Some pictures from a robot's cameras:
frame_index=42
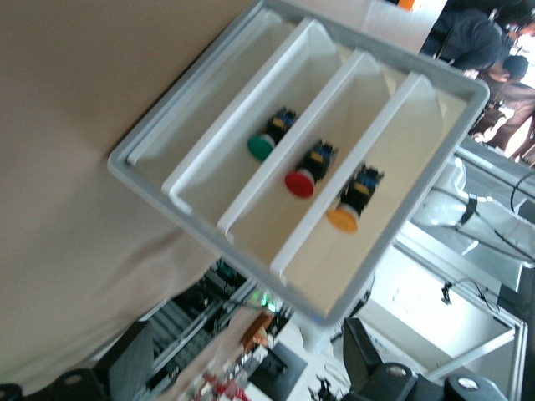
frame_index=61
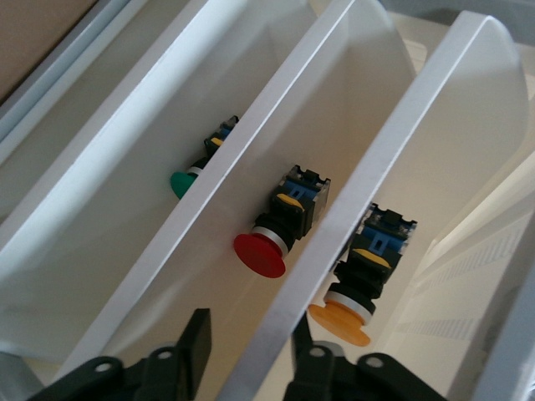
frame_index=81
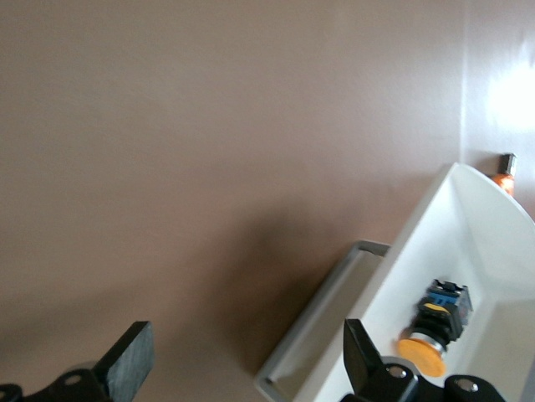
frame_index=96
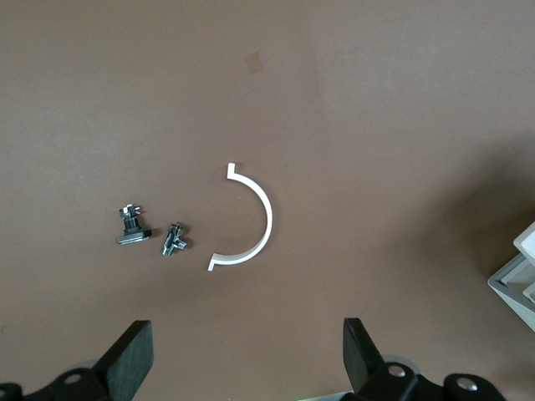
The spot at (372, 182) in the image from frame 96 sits 55.5 cm from the camera.
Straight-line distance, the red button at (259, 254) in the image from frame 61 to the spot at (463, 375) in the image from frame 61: 12.4 cm.
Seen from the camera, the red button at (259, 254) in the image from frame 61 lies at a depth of 21.3 cm.
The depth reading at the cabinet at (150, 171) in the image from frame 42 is 34.9 cm.
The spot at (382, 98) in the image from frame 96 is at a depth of 52.8 cm.
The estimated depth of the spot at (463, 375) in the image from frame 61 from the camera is 13.3 cm.
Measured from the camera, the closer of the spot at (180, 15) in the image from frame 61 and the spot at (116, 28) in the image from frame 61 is the spot at (180, 15) in the image from frame 61.
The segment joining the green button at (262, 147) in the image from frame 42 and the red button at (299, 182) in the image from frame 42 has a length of 6.5 cm.
